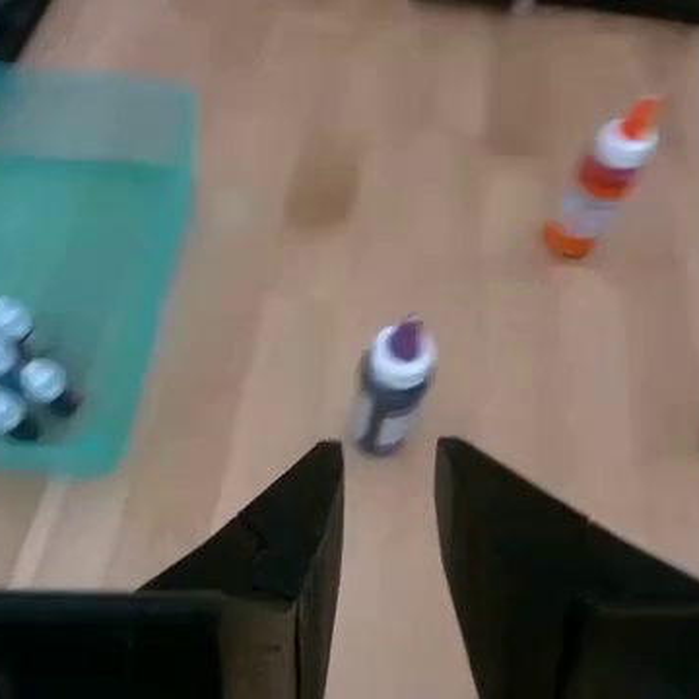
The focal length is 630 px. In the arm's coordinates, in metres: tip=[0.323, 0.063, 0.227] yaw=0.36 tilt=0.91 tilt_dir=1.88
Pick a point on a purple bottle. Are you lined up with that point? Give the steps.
Purple bottle: pixel (399, 360)
Where the gripper would land, going straight down: (313, 645)
Gap right in the image ≈ 0.033 m
Gap up in the image ≈ 0.106 m
Image right, in the arm's axes = (cos(yaw), sin(yaw)) = (cos(0.36), sin(0.36)) = (0.936, 0.352)
Image up, in the arm's axes = (-sin(yaw), cos(yaw)) = (-0.352, 0.936)
Move = gap right × image right + gap up × image up = 0.033 × (0.936, 0.352) + 0.106 × (-0.352, 0.936) = (-0.006, 0.111) m
Goal = tip + move = (0.323, 0.063) + (-0.006, 0.111) = (0.317, 0.174) m
Distance to move = √((-0.006)² + 0.111²) = 0.111 m
Lined up (within 0.02 m)? 0.111 ≥ 0.02, so no
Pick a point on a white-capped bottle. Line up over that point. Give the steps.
White-capped bottle: pixel (0, 414)
Where the gripper would land, going straight down: (313, 645)
Gap right in the image ≈ -0.163 m
Gap up in the image ≈ 0.102 m
Image right, in the arm's axes = (cos(yaw), sin(yaw)) = (cos(0.36), sin(0.36)) = (0.936, 0.352)
Image up, in the arm's axes = (-sin(yaw), cos(yaw)) = (-0.352, 0.936)
Move = gap right × image right + gap up × image up = -0.163 × (0.936, 0.352) + 0.102 × (-0.352, 0.936) = (-0.188, 0.038) m
Goal = tip + move = (0.323, 0.063) + (-0.188, 0.038) = (0.135, 0.101) m
Distance to move = √((-0.188)² + 0.038²) = 0.192 m
Lined up before the move (within 0.02 m)? 0.192 ≥ 0.02, so no
